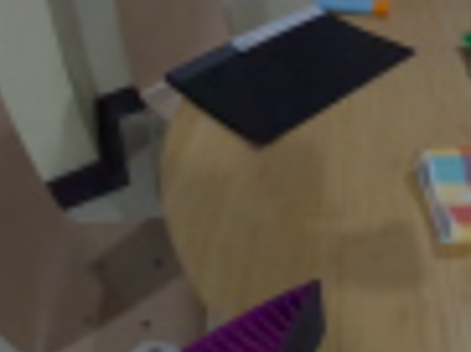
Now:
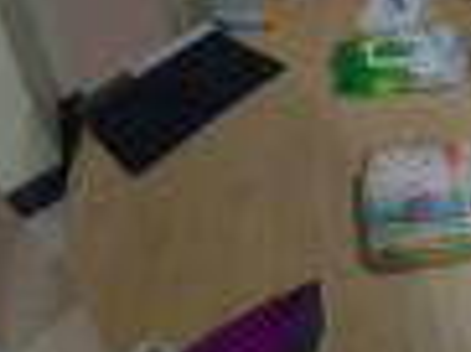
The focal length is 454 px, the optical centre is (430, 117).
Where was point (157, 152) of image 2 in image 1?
[288, 123]
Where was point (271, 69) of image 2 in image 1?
[399, 53]
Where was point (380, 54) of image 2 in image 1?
out of view
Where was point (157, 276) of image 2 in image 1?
[311, 257]
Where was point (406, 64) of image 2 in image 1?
out of view
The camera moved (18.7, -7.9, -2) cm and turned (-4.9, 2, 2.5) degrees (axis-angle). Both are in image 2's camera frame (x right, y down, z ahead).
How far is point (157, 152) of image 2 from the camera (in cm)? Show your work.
Match in image 1: (288, 123)
Lens distortion: too large to triangulate
Depth ≈ 55.4 cm
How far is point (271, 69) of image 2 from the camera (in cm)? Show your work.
Match in image 1: (399, 53)
Lens distortion: too large to triangulate
Depth ≈ 72.1 cm
